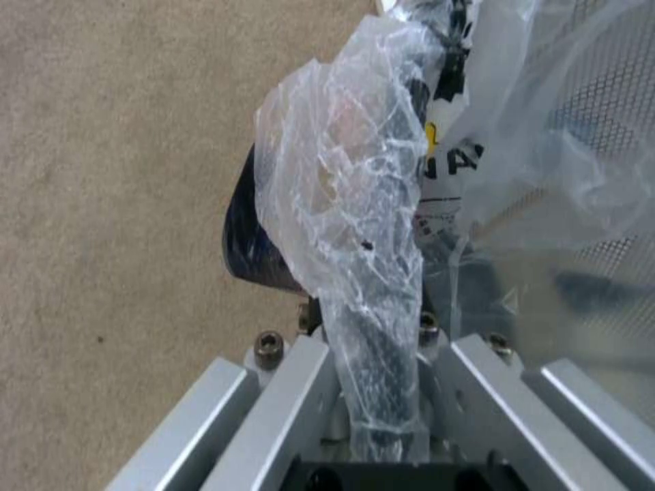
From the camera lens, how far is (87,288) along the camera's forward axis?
0.41 m

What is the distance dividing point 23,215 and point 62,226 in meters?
0.05

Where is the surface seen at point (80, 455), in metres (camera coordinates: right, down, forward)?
(-0.281, 0.177, 0.371)

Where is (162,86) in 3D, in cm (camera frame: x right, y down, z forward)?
(-24.7, -18.0, 49.3)

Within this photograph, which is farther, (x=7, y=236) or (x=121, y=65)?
(x=121, y=65)

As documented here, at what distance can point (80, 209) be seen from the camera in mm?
430

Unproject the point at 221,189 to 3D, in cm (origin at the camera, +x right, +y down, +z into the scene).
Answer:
(-15.2, -6.2, 47.4)

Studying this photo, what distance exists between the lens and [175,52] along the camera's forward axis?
50.6cm

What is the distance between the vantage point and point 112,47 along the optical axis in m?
0.49

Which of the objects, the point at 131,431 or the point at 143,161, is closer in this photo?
the point at 131,431

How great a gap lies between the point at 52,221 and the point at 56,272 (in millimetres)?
53

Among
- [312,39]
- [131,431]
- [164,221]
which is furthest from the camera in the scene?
[312,39]

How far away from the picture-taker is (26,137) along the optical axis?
45.3 centimetres

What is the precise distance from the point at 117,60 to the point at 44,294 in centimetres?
27.1

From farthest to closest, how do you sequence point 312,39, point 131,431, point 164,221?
1. point 312,39
2. point 164,221
3. point 131,431

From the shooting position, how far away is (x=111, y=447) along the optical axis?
0.38 meters

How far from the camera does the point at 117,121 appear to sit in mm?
473

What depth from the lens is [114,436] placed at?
380 millimetres

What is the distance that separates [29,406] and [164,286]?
0.17 meters

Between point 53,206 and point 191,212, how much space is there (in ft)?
0.56

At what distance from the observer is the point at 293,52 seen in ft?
1.74

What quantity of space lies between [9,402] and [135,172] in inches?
9.66
